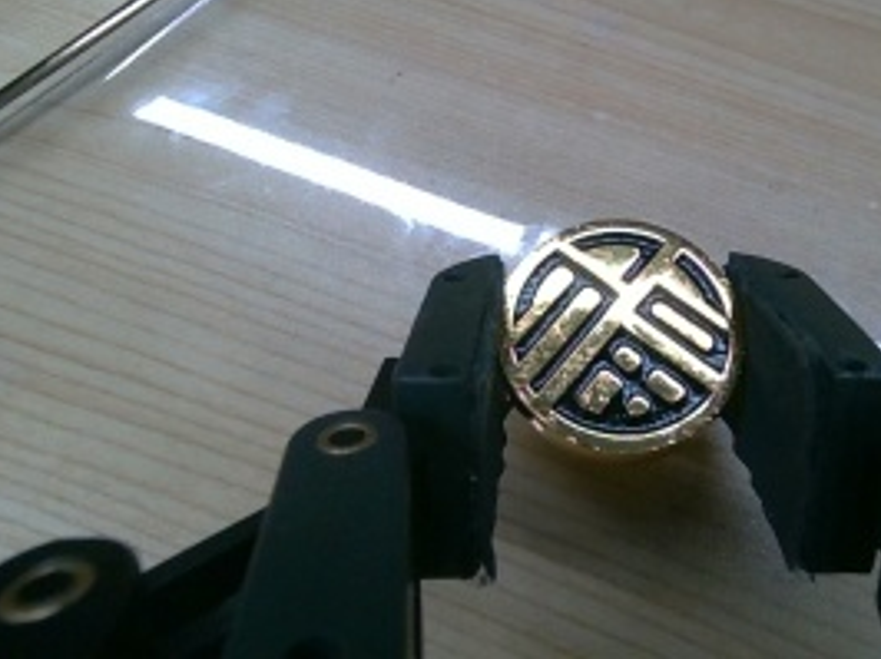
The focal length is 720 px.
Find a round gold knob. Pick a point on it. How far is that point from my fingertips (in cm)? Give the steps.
Where the fingertips would meet: pixel (608, 316), depth: about 11.2 cm
Round gold knob: pixel (617, 352), depth: about 8.9 cm
Forward = object depth - fingertip depth = 8.9 - 11.2 = -2.3 cm
Right of the fingertips: about -0.1 cm
Down from the fingertips: about 0.3 cm
Straight-line distance = sqrt(forward^2 + right^2 + down^2) = sqrt((-2.3)^2 + (-0.1)^2 + 0.3^2) = 2.3 cm
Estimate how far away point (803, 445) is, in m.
0.075
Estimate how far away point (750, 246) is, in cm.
13.4
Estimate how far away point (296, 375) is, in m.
0.123
